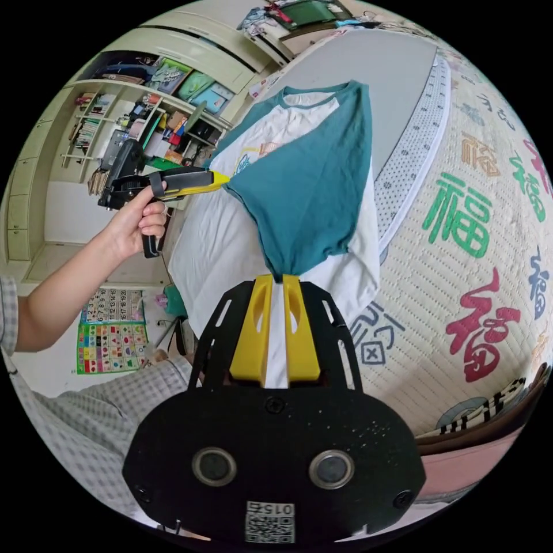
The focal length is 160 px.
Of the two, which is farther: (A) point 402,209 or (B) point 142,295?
(B) point 142,295

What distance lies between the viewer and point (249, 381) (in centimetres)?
6.0

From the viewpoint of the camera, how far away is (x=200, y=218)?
21.07 inches

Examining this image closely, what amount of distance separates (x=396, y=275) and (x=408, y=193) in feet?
0.442

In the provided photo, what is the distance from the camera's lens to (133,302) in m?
1.798

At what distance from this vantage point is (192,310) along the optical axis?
0.534 meters

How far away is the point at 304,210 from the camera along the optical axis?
270 mm

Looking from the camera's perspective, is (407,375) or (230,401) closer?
(230,401)

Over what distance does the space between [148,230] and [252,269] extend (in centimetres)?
22.0

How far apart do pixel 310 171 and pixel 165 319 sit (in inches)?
97.25

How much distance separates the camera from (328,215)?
0.251 meters

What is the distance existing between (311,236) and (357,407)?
0.819 ft

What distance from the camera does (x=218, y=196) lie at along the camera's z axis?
1.558 ft

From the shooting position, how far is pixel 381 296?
0.225m

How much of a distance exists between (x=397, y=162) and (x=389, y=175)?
3.4 centimetres

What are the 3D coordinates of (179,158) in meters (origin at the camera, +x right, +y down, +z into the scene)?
(-1.650, -2.075, 1.948)

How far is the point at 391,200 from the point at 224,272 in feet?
1.324

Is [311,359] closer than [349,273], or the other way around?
[311,359]

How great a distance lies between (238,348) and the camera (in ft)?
0.229

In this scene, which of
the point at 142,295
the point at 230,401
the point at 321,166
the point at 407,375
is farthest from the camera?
the point at 142,295

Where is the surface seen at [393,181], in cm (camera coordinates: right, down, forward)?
(19.0, -16.7, 19.6)

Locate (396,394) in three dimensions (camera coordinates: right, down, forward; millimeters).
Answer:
(200, 188, 192)

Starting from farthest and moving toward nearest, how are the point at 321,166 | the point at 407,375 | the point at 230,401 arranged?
the point at 321,166
the point at 407,375
the point at 230,401
